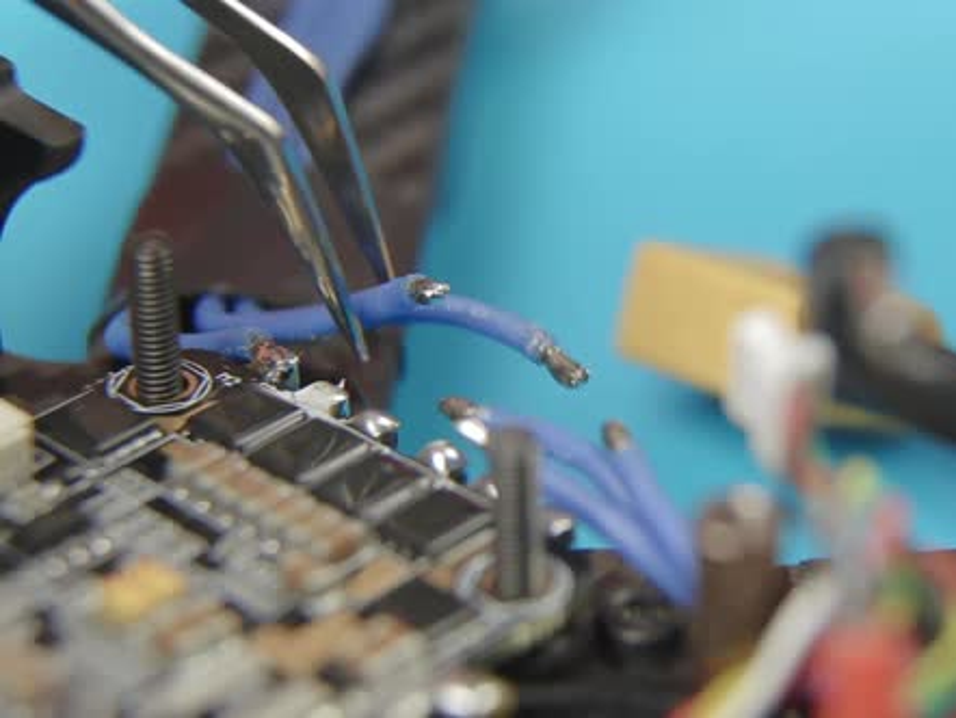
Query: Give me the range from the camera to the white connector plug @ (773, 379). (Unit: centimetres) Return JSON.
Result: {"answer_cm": 17.3}
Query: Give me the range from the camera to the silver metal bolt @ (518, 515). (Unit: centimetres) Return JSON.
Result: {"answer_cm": 18.6}
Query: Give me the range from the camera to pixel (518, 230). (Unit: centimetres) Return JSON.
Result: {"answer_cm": 31.3}
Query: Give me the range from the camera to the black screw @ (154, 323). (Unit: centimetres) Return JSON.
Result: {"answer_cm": 21.3}
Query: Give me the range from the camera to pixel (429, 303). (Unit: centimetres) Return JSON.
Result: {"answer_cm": 23.7}
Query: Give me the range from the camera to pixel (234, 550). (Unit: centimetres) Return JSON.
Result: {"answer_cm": 19.4}
